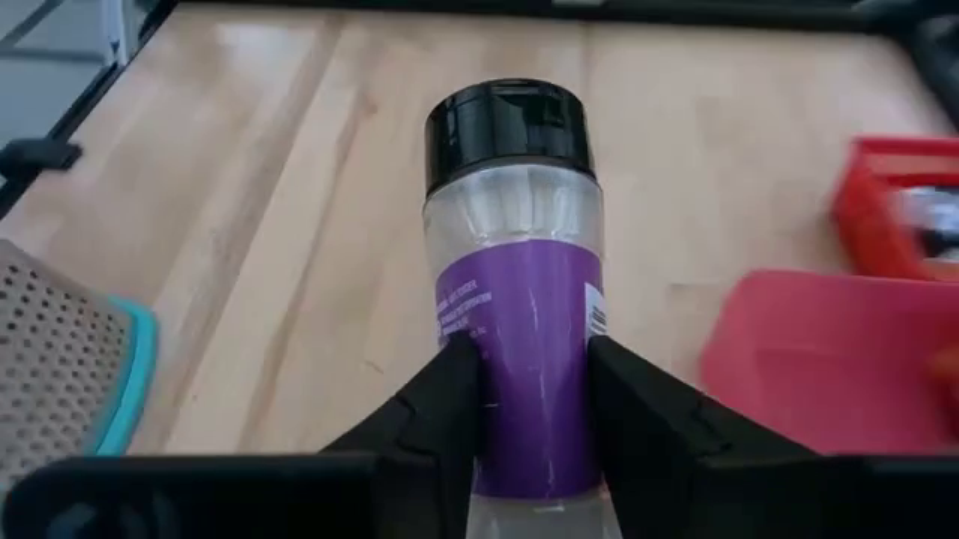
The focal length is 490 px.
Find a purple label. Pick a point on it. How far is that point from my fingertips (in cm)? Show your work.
Where the fingertips would meet: at (528, 354), depth: about 10.9 cm
Purple label: at (517, 291), depth: about 9.8 cm
Forward = object depth - fingertip depth = 9.8 - 10.9 = -1.1 cm
Right of the fingertips: about -0.3 cm
Down from the fingertips: about -1.5 cm
Distance = sqrt(forward^2 + right^2 + down^2) = sqrt((-1.1)^2 + (-0.3)^2 + (-1.5)^2) = 1.9 cm
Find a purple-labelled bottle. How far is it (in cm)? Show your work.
Position in the image: (514, 195)
Edge pixels: (509, 79), (520, 498)
Apparent span = sqrt((520 - 509)^2 + (498 - 79)^2) = 419 px
Actual span: about 8.9 cm
Depth = focal length * actual span / apparent span = 490 * 8.9 / 419 = 10.4 cm
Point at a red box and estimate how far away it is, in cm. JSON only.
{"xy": [893, 163], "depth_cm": 31.4}
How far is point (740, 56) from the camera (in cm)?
45.5
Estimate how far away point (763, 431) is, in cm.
6.3
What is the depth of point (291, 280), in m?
0.318
